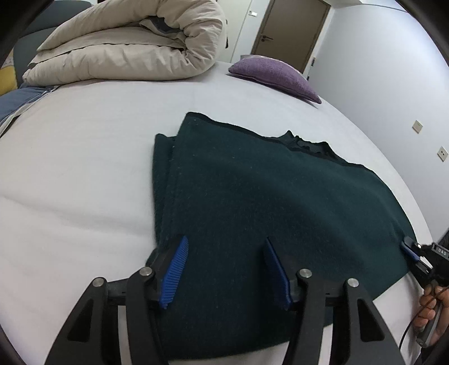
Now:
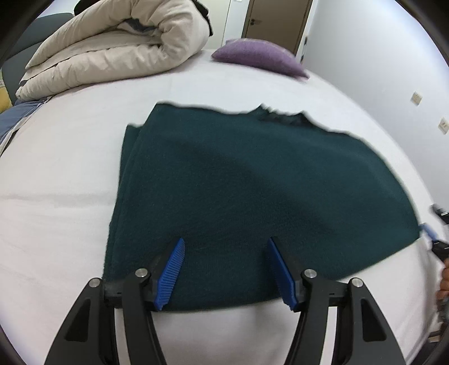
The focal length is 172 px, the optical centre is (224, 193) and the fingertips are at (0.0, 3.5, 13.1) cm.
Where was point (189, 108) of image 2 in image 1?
[224, 125]
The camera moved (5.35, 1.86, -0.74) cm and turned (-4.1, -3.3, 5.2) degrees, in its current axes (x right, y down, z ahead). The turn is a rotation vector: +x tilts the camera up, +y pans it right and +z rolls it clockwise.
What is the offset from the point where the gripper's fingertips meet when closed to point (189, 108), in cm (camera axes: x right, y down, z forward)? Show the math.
Same point in image 1: (224, 125)
Lens distortion: too large to triangulate
Depth by eye: about 24.2 cm
Right of the camera: about -5.6 cm
Down from the camera: about -13.3 cm
From the fingertips = (right, down, depth) - fingertips = (-5.6, -13.3, 24.2) - (0.0, 3.5, 13.1) = (-5.6, -16.8, 11.1) cm
Would the fingertips close on that exact spot? no
